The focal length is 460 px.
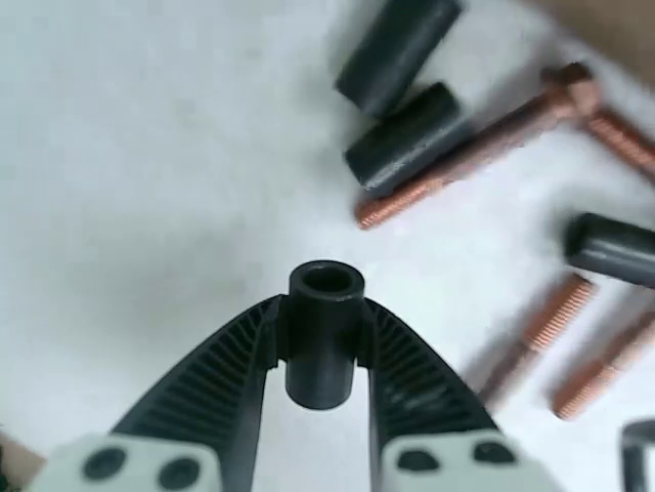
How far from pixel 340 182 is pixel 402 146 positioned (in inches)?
1.12

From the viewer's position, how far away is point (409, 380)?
0.319ft

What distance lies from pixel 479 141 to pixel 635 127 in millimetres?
43

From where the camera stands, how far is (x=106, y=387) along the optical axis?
18.5cm

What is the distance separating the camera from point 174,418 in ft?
0.28

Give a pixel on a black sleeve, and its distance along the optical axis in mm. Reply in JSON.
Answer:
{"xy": [323, 350], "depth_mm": 120}

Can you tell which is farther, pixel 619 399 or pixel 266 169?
pixel 619 399

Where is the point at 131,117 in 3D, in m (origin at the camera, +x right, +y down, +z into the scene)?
(-0.062, -0.039, 0.139)

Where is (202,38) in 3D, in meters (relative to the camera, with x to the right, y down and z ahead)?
(-0.037, -0.057, 0.128)

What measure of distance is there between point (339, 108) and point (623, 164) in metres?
0.09

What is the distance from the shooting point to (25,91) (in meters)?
0.14

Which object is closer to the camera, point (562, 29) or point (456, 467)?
point (456, 467)

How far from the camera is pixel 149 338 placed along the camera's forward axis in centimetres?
17.4

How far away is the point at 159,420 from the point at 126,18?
0.348 ft

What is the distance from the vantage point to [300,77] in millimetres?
132

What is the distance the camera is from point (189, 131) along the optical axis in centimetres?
14.0

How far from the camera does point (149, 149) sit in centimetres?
14.4

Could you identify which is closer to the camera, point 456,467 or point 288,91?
point 456,467
